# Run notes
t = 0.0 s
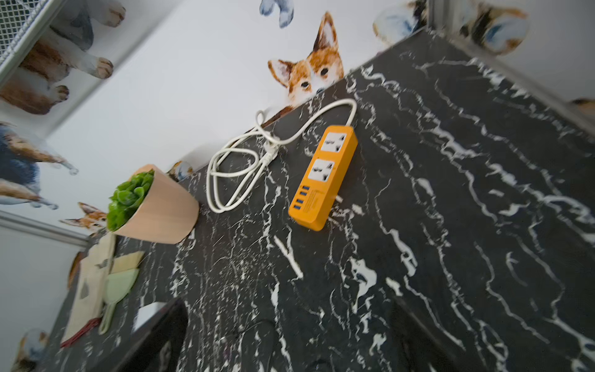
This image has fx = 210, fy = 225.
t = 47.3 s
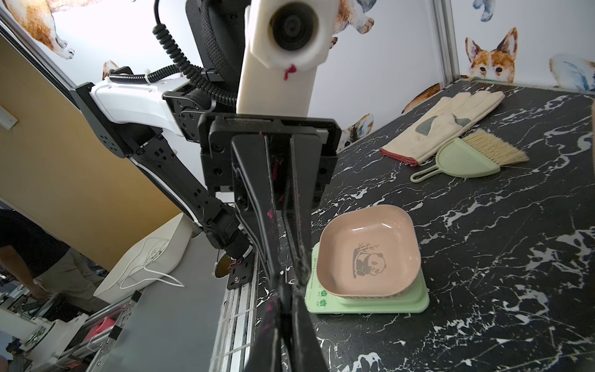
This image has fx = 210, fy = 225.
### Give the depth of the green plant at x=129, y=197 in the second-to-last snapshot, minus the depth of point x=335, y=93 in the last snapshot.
-35.0 centimetres

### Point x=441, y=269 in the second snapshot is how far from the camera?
29.8 centimetres

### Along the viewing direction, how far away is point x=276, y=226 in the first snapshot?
35.0 centimetres

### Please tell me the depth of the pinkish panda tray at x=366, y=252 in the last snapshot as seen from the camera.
33.9 centimetres

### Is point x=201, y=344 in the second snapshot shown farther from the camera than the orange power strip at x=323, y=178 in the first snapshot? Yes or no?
yes

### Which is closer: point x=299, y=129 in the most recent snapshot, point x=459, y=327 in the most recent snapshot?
point x=299, y=129 in the most recent snapshot

